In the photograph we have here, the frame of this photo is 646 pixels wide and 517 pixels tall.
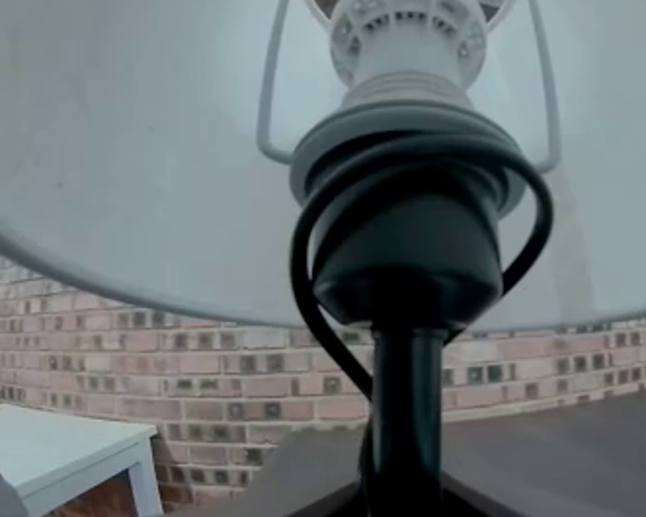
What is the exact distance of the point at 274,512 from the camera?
310 mm

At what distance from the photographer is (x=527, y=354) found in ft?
2.04

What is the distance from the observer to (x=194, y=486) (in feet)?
2.17

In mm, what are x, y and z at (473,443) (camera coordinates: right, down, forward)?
(281, 363, 447)

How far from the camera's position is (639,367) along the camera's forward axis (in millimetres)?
534

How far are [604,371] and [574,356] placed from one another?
131mm

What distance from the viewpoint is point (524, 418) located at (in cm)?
53.3

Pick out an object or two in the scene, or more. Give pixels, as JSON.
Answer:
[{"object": "shade", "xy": [73, 116]}]

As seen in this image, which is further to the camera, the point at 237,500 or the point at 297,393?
the point at 297,393

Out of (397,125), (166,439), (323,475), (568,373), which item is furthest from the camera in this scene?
(166,439)

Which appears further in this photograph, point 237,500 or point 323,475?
point 323,475

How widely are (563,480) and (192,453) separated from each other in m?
0.85

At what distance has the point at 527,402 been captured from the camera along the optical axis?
1.914 ft

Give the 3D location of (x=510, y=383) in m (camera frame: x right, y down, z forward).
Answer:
(0.478, 0.318, 0.607)

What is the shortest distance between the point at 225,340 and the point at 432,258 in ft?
2.50

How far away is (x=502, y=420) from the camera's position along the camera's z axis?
1.798 feet

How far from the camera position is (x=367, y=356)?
2.258 feet

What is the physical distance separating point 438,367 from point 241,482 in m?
0.82
